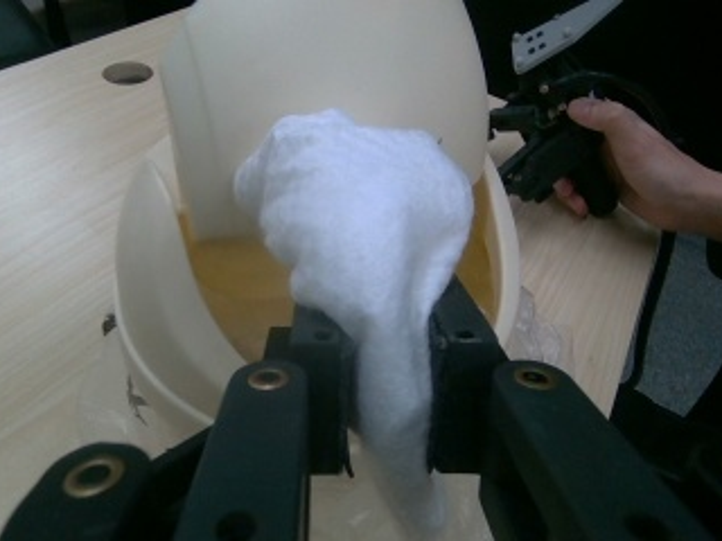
Report the depth value at the surface at 109,213. Give it in inches. Round it. Use a full sentence.
The camera depth at the surface at 109,213 is 14 inches.
Checking: how far is the surface at 89,93 from my camera right now, in inches? Round it. Use a full sentence.
The surface at 89,93 is at a depth of 18 inches.
how about the white cloth located at 362,240, is it farther than 6 inches from the camera
no
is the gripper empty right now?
no, it's holding something
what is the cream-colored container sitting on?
a light wood table
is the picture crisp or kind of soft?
it's a bit soft and grainy, without much fine detail.
How far is the surface at 37,95 from where the picture was taken, in inches? Round it. Use a full sentence.
Measured from the camera, the surface at 37,95 is 17 inches away.
